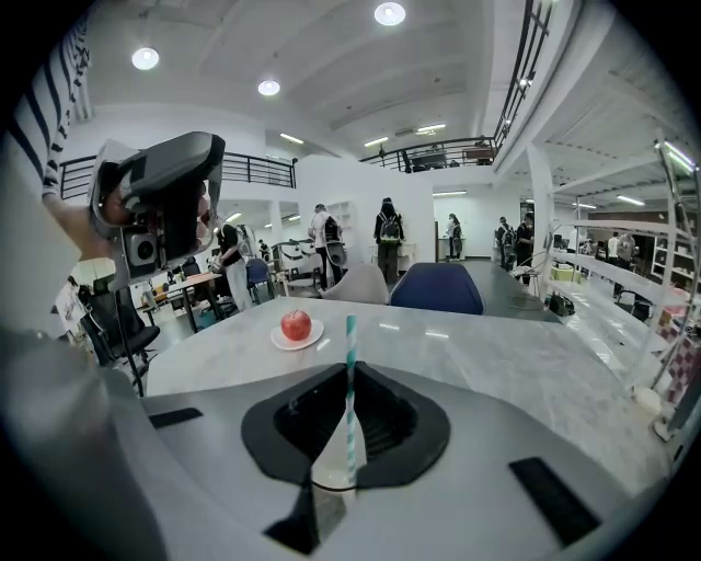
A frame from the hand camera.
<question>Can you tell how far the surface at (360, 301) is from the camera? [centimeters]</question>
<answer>Close to 104.6 centimeters.</answer>
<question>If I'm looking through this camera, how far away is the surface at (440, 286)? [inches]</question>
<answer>It's 29.9 inches away.</answer>
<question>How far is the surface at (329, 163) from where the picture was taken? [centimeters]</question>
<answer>Approximately 384.4 centimeters.</answer>
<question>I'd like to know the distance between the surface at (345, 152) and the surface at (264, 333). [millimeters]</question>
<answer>That's roughly 8884 millimeters.</answer>
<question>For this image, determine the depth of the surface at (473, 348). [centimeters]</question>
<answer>Its depth is about 30.0 centimeters.</answer>
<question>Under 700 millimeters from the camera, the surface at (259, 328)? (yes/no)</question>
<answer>Yes</answer>
